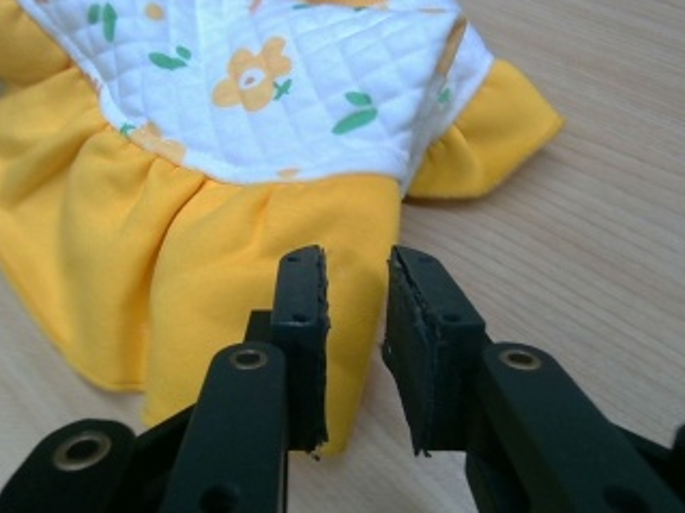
Q: Okay, the dress at (183, 245) versus the surface at (645, 166): which one's closer to the camera?
A. the surface at (645, 166) B. the dress at (183, 245)
A: B. the dress at (183, 245)
Q: Give me the depth of the surface at (490, 241).
A. 8 cm B. 16 cm
A: B. 16 cm
Q: Tell me how far it is between the surface at (490, 241) and the dress at (183, 245).
A. 22 cm B. 10 cm C. 5 cm
A: B. 10 cm
Q: I'm trying to figure out if the surface at (490, 267) or the surface at (265, 149) is closer to the camera. Which?
A. the surface at (265, 149) B. the surface at (490, 267)
A: A. the surface at (265, 149)
Q: Next: the surface at (136, 80) or the surface at (344, 335), which is closer to the camera?
A. the surface at (344, 335) B. the surface at (136, 80)
A: A. the surface at (344, 335)
Q: Measure the straight-line distance from the surface at (265, 149) to the surface at (645, 166).
A. 14 cm B. 7 cm
A: A. 14 cm
Q: Is the surface at (140, 271) less than 30 cm out from the lens?
A. Yes B. No
A: A. Yes
